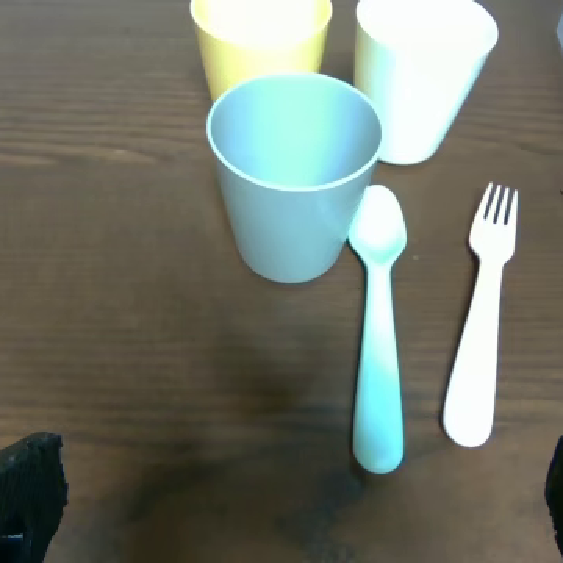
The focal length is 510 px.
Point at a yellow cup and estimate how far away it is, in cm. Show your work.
Location: (269, 24)
Opposite edges: (200, 50), (322, 50)
Size in the image = 322 - 200 = 122 px
Physical size ≈ 6.5 cm
Depth = focal length * physical size / size in the image = 510 * 6.5 / 122 = 27.2 cm
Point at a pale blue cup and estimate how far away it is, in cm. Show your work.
Location: (293, 130)
Opposite edges: (279, 73), (328, 267)
Size in the image = sqrt((328 - 279)^2 + (267 - 73)^2) = 200 px
Physical size ≈ 9.7 cm
Depth = focal length * physical size / size in the image = 510 * 9.7 / 200 = 24.7 cm
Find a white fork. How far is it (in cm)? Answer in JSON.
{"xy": [468, 416], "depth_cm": 23.2}
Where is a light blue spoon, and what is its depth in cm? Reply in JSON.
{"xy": [377, 235], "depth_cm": 28.1}
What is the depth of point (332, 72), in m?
0.380
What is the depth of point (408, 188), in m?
0.317
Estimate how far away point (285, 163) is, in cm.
27.3
